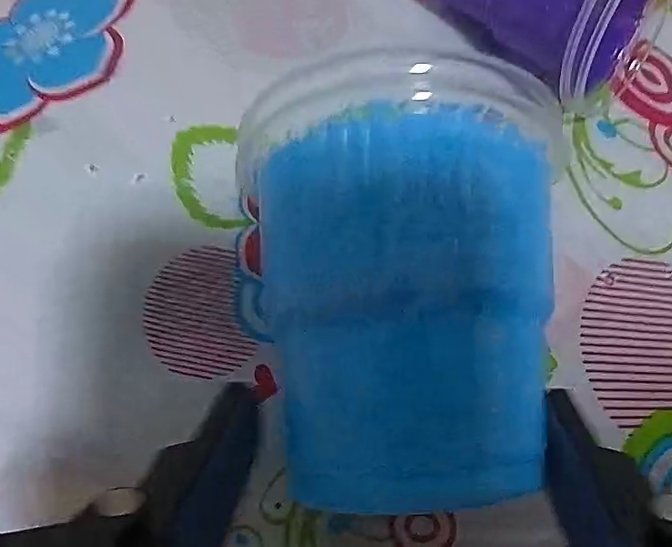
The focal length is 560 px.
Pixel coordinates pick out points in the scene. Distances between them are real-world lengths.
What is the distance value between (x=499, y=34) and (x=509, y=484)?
154 millimetres

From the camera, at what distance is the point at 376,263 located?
0.304 ft

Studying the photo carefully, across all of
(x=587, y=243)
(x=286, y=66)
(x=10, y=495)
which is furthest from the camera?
(x=286, y=66)

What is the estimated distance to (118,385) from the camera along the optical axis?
13.9cm

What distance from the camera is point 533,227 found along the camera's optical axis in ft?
0.32

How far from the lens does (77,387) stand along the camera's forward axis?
0.449ft

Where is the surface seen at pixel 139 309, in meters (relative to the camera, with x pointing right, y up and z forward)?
(-0.054, -0.010, 0.148)

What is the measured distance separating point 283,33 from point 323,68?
28 millimetres

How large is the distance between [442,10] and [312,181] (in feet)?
0.50

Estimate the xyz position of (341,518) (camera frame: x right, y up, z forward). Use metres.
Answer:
(0.000, -0.060, 0.129)

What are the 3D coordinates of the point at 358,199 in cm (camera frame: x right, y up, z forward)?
(0.4, 1.2, 9.4)

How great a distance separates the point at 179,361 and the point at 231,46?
0.12 m

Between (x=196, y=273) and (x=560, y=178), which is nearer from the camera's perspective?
(x=196, y=273)

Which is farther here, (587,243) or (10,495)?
(587,243)

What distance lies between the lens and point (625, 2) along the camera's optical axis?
18.4 cm

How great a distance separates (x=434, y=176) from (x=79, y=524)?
0.08 m

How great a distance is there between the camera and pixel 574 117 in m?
0.19

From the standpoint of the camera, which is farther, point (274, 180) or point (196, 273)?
point (196, 273)

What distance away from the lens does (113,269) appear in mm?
152

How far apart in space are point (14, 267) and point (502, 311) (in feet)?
0.46

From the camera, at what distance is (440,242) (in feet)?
0.30

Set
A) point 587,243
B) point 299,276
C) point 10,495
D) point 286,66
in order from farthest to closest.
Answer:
point 286,66 → point 587,243 → point 10,495 → point 299,276

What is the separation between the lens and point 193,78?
184mm
